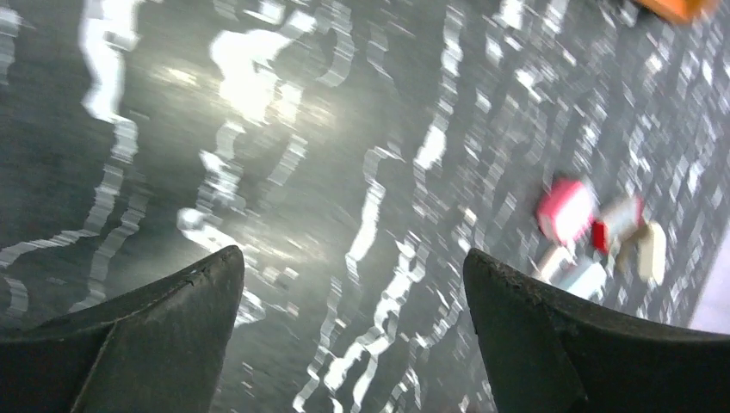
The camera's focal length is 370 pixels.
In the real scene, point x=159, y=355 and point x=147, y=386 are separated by 0.7 cm, point to point.
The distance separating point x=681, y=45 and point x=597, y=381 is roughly 48.7 cm.
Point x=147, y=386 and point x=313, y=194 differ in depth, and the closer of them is point x=147, y=386.
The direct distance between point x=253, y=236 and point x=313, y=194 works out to 3.9 cm.
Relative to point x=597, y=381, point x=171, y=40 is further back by 8.9 cm.
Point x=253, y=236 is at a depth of 19.5 cm.
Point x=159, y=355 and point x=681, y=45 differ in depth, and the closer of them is point x=159, y=355.
